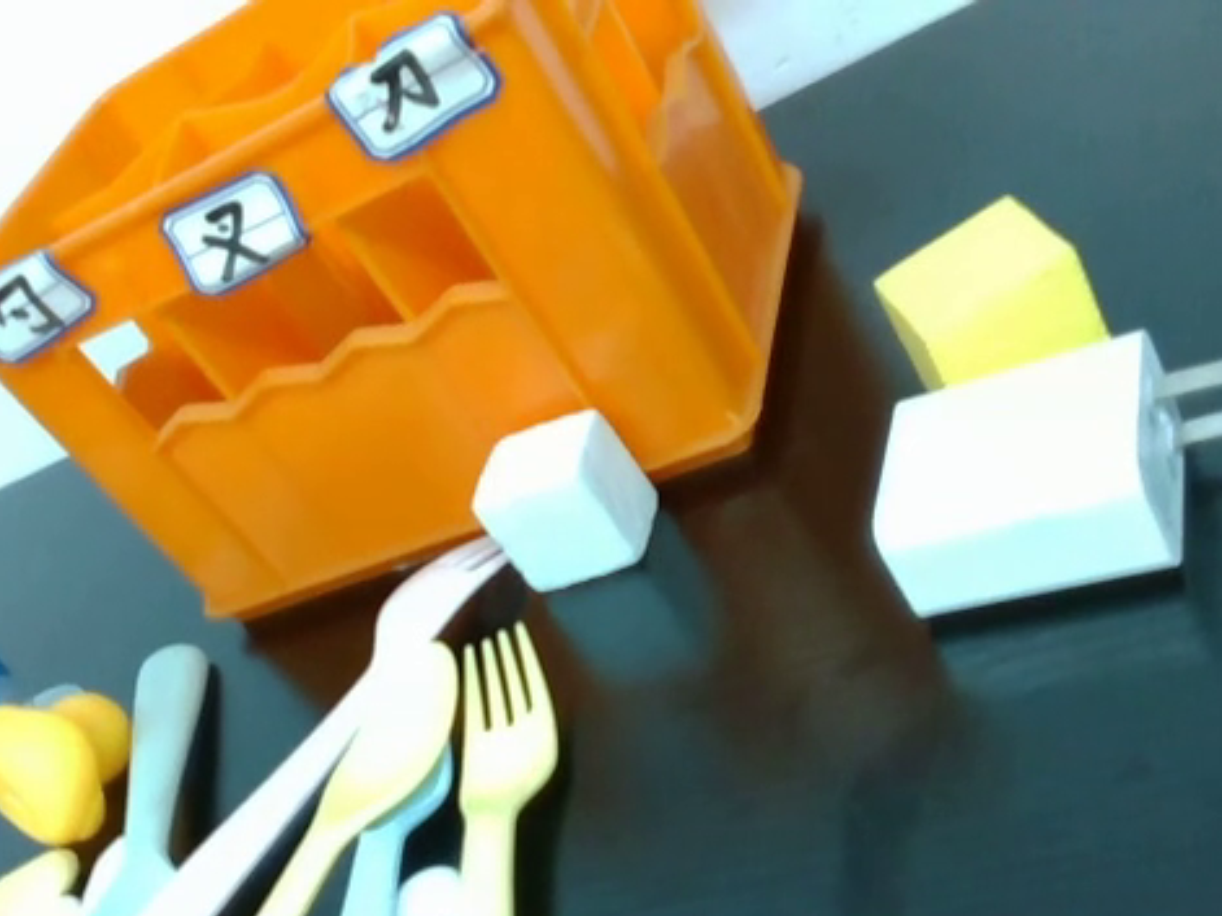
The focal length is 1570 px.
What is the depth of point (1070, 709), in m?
0.31
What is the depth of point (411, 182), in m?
0.39
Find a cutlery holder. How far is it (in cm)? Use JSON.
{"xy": [403, 232], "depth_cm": 40.2}
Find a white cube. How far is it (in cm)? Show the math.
Position in the image: (564, 499)
Edges: (517, 433), (613, 571)
Size in pixels = sqrt((613 - 517)^2 + (571 - 433)^2) = 168 px
True size: about 4.5 cm
Distance = focal length * true size / size in pixels = 1570 * 4.5 / 168 = 42.1 cm
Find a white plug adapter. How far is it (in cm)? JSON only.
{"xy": [1031, 481], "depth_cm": 31.7}
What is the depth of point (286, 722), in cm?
45.7
